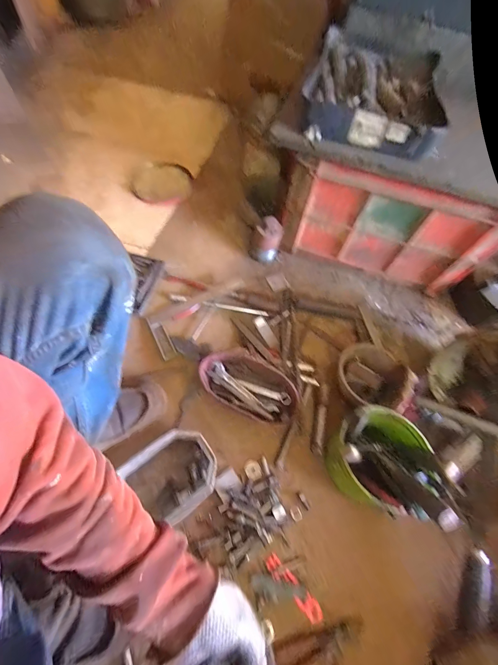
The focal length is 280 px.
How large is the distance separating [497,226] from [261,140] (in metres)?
0.60

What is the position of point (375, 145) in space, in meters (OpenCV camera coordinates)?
(0.232, -0.343, 0.523)

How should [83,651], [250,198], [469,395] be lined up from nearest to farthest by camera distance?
[83,651]
[469,395]
[250,198]

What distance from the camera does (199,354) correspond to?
657mm

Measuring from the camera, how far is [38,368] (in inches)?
10.63

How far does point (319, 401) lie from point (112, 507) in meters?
0.45

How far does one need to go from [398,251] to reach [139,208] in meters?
0.70

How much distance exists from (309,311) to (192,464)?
0.44 meters

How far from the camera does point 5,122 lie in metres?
0.83

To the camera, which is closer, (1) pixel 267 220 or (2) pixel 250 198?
(1) pixel 267 220

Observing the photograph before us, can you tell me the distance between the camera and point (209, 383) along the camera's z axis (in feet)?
1.95

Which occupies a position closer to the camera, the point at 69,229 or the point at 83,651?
the point at 69,229

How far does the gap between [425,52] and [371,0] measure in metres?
0.15

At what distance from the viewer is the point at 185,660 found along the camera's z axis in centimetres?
28.5

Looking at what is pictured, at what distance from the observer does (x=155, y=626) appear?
0.925 feet

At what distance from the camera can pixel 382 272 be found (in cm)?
77.4

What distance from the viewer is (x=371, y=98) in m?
0.55

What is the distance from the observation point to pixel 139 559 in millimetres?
288

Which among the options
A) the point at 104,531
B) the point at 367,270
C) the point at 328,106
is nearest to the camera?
the point at 104,531

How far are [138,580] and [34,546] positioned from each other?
3.97 inches

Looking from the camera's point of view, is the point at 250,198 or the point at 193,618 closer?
the point at 193,618

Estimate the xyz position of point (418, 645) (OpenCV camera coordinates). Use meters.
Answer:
(0.266, 0.490, 0.447)

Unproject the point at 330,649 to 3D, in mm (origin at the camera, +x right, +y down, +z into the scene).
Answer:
(127, 491, 442)
